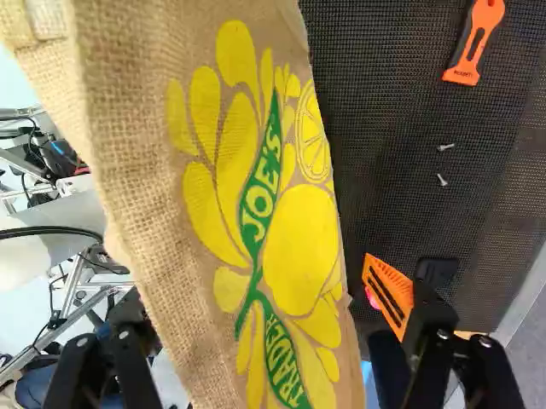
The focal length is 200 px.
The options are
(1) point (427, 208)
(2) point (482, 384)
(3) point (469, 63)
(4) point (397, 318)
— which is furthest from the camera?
(1) point (427, 208)

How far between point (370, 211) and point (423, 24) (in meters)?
0.279

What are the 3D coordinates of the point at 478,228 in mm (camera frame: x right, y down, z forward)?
(359, 29, 362)

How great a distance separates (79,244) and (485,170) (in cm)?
76.7

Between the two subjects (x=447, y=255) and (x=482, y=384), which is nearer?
(x=482, y=384)

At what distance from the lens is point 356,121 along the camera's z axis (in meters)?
0.324

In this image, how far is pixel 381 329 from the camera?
1.578 feet

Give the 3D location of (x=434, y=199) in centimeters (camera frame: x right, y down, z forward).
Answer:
(27.1, -2.3, 35.4)

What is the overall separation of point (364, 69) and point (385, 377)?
54.2 cm

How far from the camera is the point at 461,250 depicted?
0.382 metres

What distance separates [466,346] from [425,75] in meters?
0.346

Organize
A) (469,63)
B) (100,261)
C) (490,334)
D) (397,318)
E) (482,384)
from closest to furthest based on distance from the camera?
1. (482,384)
2. (397,318)
3. (469,63)
4. (490,334)
5. (100,261)

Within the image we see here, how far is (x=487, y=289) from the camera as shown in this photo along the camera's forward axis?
15.90 inches

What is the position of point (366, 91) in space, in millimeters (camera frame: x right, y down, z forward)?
(131, -184, 307)

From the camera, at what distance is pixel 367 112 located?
31.7cm

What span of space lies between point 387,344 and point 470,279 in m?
0.219

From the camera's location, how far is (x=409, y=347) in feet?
0.384

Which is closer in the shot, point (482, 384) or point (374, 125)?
point (482, 384)

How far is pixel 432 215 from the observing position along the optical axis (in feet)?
1.197

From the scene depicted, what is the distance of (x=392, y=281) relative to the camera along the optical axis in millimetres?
136

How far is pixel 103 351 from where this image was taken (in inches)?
4.03

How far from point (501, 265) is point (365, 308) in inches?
10.78

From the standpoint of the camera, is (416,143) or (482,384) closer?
(482,384)
